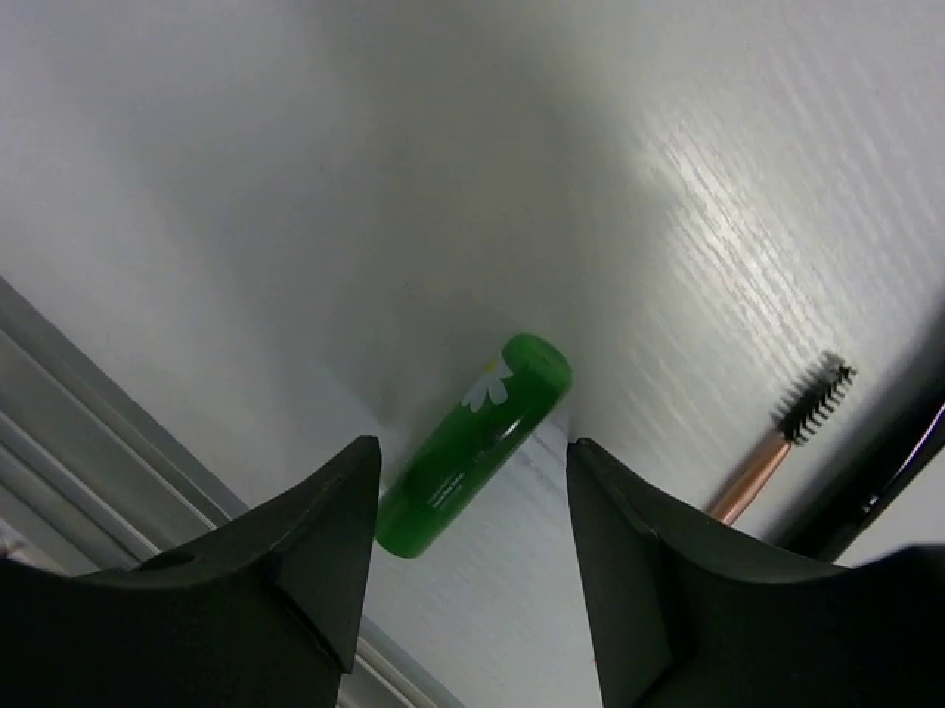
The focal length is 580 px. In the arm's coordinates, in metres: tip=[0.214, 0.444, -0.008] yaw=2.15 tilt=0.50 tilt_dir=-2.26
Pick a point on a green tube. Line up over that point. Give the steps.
Green tube: pixel (495, 415)
Where the gripper would land: (472, 445)
Offset right in the picture ≈ 0.007 m
Offset up in the picture ≈ 0.014 m
Picture right, in the arm's axes = (cos(yaw), sin(yaw)) = (cos(2.15), sin(2.15)) = (-0.547, 0.837)
Picture up, in the arm's axes = (-sin(yaw), cos(yaw)) = (-0.837, -0.547)
Move = offset right × picture right + offset up × picture up = 0.007 × (-0.547, 0.837) + 0.014 × (-0.837, -0.547) = (-0.016, -0.002) m
Goal = tip + move = (0.214, 0.444) + (-0.016, -0.002) = (0.198, 0.442) m
Length of the move = √((-0.016)² + (-0.002)²) = 0.016 m
Lined up before the move (within 0.02 m)? 0.016 < 0.02, so yes
